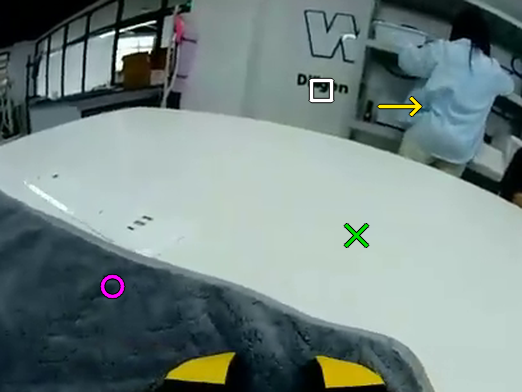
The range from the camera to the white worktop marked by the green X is 24.1 cm.
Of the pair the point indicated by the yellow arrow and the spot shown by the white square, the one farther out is the spot shown by the white square.
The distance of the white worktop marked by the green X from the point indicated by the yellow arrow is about 134.4 cm.
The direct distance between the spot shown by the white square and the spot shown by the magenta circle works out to 235.9 cm.
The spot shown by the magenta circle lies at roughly 13.0 cm from the camera.
